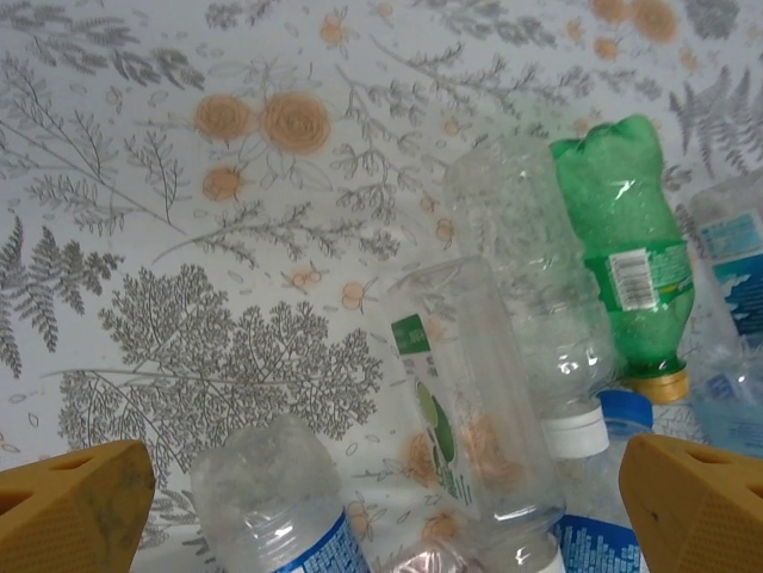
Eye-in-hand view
Of the white cap @ <574, 436> and the gold cap @ <669, 388>, the object closer to the gripper's fingertips is the white cap.
the on-screen vertical direction for getting the white cap @ <574, 436> to the green bottle is up
The gripper is, relative to the green bottle in this image, on the left.
